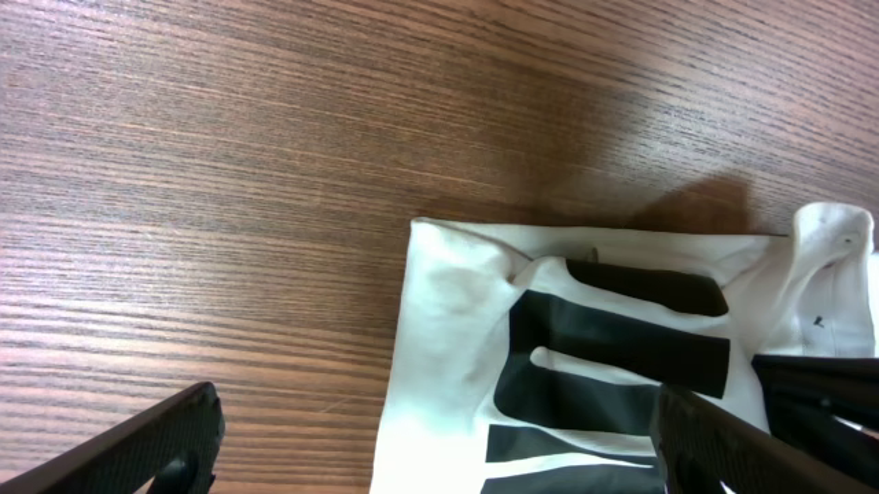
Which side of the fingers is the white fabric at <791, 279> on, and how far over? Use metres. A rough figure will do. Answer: right by 0.15 metres
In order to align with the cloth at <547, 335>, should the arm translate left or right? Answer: right
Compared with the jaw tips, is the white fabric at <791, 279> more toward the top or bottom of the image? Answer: top
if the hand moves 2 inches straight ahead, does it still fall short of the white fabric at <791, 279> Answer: yes
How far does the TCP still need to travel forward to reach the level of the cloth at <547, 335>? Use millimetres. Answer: 67 millimetres
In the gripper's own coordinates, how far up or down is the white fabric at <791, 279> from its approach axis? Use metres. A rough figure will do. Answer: down by 0.02 metres
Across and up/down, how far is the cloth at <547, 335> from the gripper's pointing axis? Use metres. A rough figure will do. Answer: right by 0.04 metres / down by 0.03 metres
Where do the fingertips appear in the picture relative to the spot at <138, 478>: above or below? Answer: above
